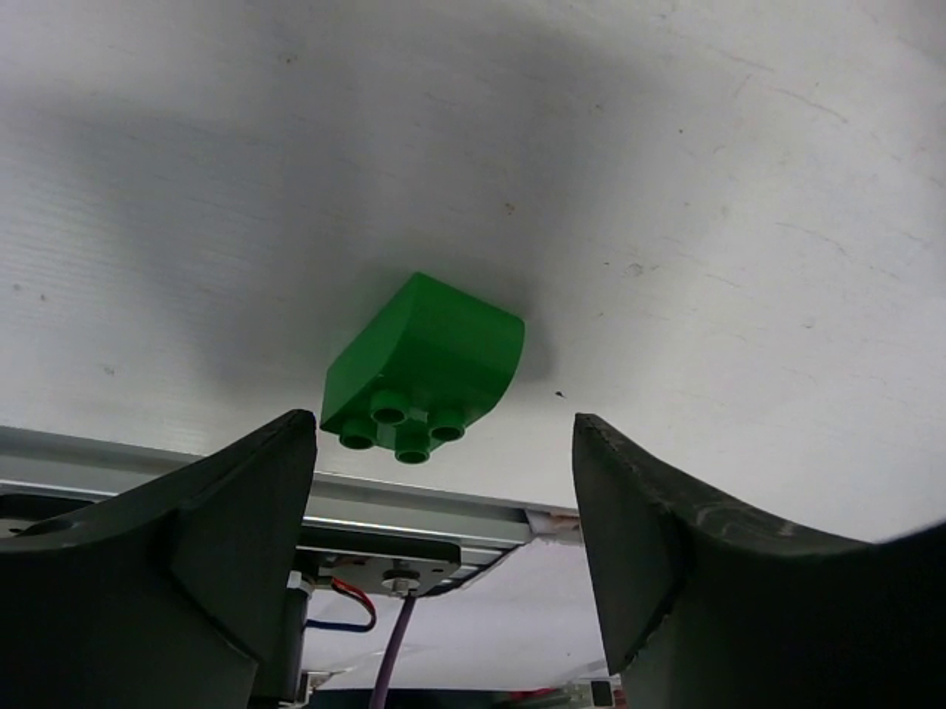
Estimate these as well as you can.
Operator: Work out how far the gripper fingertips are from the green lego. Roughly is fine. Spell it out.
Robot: twenty-four millimetres
